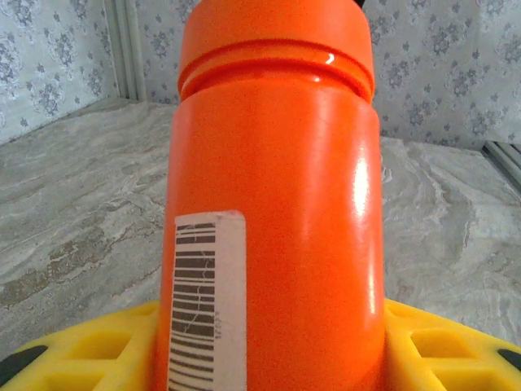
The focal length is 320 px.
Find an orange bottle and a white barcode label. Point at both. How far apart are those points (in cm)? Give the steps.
Orange bottle: pixel (272, 284), depth ≈ 5.4 cm
White barcode label: pixel (207, 360), depth ≈ 5.4 cm
Offset across the image ≈ 1.7 cm
Depth offset = 5.4 - 5.4 = 0.0 cm
Total distance = √(offset across the image² + depth offset²) = √(1.7² + 0.0²) = 1.7 cm
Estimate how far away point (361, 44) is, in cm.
7.0
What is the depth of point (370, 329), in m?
0.062
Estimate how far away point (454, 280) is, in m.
0.292
